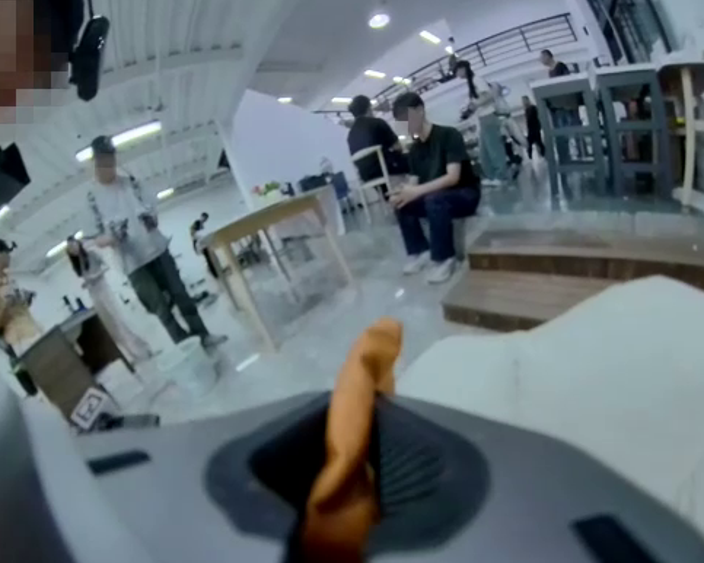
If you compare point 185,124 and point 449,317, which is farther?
point 185,124

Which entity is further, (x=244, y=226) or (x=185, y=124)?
(x=185, y=124)

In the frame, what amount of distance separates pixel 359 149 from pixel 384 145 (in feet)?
0.747

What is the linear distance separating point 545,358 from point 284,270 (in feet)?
8.011

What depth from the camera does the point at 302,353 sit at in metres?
1.089

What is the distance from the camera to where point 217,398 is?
0.933m

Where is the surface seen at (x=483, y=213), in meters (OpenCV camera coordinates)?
(0.839, -0.436, 1.258)

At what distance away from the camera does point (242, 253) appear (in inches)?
186.99

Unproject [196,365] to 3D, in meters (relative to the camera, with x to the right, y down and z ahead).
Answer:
(-0.815, 0.437, 0.964)

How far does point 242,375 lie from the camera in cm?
106.3

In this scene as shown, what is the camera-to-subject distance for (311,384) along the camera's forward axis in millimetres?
866

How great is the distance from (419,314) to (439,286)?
0.282 meters

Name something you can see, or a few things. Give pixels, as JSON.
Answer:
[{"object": "cushion", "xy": [353, 414]}]

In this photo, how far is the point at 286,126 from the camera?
4027mm

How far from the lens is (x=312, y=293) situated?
5.996ft

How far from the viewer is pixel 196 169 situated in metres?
4.058

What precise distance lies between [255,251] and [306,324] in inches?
154.74

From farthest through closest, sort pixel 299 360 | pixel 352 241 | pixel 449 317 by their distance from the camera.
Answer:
pixel 352 241
pixel 299 360
pixel 449 317
